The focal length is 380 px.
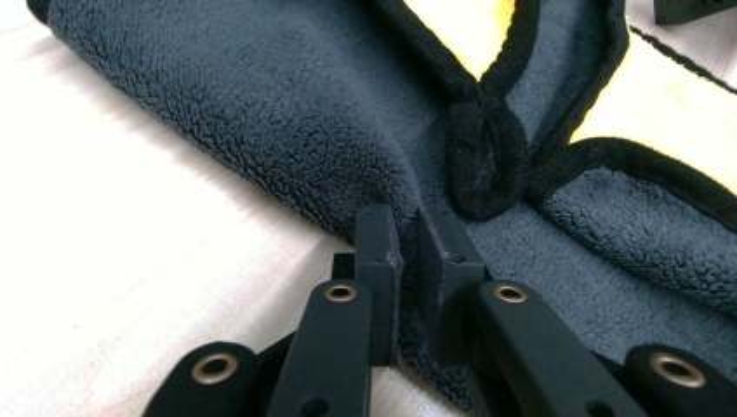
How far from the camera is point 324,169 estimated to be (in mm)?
100

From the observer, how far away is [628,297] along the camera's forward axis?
4.28 inches

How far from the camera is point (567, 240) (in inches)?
4.59

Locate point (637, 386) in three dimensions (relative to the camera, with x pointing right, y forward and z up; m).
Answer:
(0.039, 0.055, -0.026)

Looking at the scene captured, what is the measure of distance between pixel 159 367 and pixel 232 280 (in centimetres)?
2.7

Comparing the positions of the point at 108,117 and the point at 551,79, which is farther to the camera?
the point at 551,79

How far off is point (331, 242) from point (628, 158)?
11.2 cm

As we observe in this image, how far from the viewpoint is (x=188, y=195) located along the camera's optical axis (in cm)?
11.5

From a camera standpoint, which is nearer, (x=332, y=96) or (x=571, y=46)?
(x=332, y=96)

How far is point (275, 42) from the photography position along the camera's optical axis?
11.9cm

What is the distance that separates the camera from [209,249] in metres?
0.108

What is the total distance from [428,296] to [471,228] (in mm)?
35

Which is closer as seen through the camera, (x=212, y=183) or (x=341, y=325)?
(x=341, y=325)

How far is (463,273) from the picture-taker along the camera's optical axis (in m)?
0.076

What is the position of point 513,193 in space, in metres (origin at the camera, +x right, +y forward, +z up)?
(0.044, 0.113, 0.005)

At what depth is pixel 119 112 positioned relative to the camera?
12.4 cm
